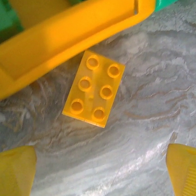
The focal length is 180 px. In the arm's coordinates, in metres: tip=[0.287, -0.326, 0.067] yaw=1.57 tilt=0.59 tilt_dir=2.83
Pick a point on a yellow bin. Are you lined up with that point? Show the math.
Yellow bin: pixel (64, 29)
Spot straight below the gripper: (87, 138)
Gap right in the image ≈ -0.019 m
Gap up in the image ≈ 0.069 m
Image right, in the arm's axes = (cos(yaw), sin(yaw)) = (cos(1.57), sin(1.57)) = (0.001, 1.000)
Image up, in the arm's axes = (-sin(yaw), cos(yaw)) = (-1.000, 0.001)
Move = gap right × image right + gap up × image up = -0.019 × (0.001, 1.000) + 0.069 × (-1.000, 0.001) = (-0.069, -0.019) m
Goal = tip + move = (0.287, -0.326) + (-0.069, -0.019) = (0.218, -0.345) m
Distance to move = √((-0.069)² + (-0.019)²) = 0.072 m
Lined up (within 0.02 m)? 0.072 ≥ 0.02, so no
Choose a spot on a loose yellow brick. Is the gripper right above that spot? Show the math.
Loose yellow brick: pixel (93, 89)
Spot straight below the gripper: (87, 138)
Gap right in the image ≈ 0.001 m
Gap up in the image ≈ 0.038 m
Image right, in the arm's axes = (cos(yaw), sin(yaw)) = (cos(1.57), sin(1.57)) = (0.001, 1.000)
Image up, in the arm's axes = (-sin(yaw), cos(yaw)) = (-1.000, 0.001)
Move = gap right × image right + gap up × image up = 0.001 × (0.001, 1.000) + 0.038 × (-1.000, 0.001) = (-0.038, 0.001) m
Goal = tip + move = (0.287, -0.326) + (-0.038, 0.001) = (0.249, -0.325) m
Distance to move = √((-0.038)² + 0.001²) = 0.038 m
Lined up (within 0.02 m)? 0.038 ≥ 0.02, so no
